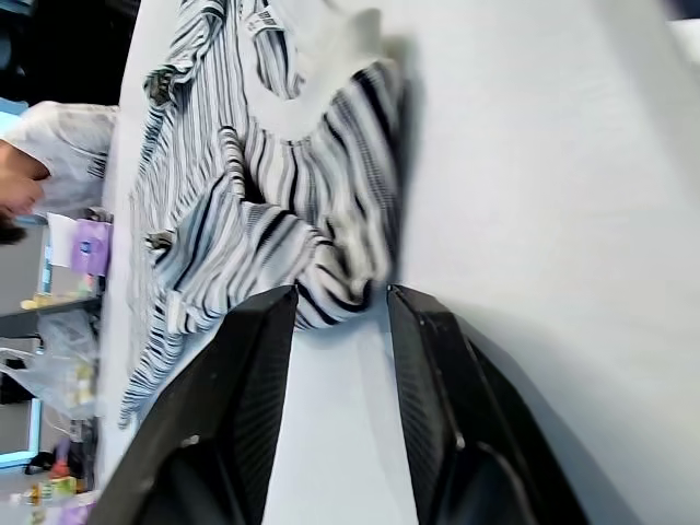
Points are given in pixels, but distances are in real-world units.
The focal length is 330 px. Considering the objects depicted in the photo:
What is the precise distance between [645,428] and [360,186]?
9.2 centimetres

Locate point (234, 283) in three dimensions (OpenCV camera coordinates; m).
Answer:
(-0.063, 0.002, 0.176)

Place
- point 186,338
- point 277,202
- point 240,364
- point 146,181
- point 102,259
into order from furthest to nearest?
point 102,259 > point 146,181 > point 186,338 > point 277,202 > point 240,364

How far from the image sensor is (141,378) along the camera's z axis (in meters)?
0.34

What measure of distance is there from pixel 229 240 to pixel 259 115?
2.91 inches

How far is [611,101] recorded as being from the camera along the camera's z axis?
6.9 cm

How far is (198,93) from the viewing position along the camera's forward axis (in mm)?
284

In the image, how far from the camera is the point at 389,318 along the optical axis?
3.89 inches

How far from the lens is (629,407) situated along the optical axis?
65mm

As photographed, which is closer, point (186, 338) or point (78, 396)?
point (186, 338)

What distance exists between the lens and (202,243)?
0.758 feet

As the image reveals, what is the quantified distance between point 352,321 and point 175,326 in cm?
20.5

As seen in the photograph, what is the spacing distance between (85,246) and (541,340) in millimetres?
923

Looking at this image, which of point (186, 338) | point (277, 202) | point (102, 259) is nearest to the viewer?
point (277, 202)

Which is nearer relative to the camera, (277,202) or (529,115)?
(529,115)

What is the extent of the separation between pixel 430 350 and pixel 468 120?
67 mm

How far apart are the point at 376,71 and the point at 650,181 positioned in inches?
3.06

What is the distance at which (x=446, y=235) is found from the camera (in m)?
0.10

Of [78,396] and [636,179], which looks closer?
[636,179]

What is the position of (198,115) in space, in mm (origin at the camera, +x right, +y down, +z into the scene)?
(-132, -142, 285)

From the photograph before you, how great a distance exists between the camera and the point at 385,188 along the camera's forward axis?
0.347 feet

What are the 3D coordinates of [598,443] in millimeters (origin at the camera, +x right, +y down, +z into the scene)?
(50, 33, 67)

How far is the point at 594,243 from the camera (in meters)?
0.07
